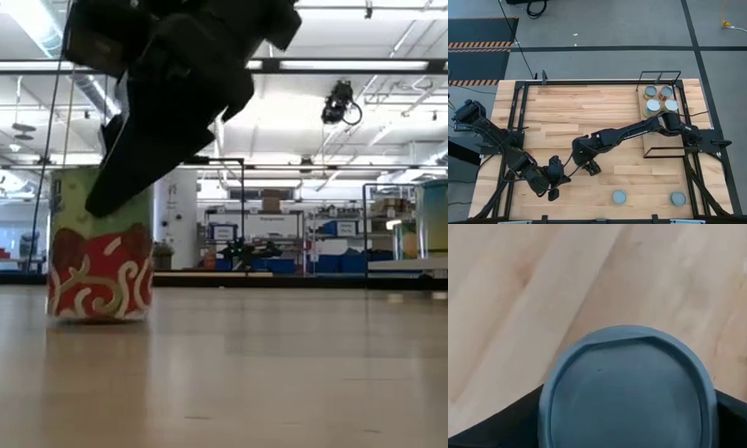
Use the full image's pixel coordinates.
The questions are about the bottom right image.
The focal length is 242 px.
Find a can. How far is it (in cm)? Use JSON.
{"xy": [626, 415], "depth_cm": 8.6}
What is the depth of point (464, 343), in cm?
17.5
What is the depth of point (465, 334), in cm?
17.6
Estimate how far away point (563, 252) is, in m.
0.19
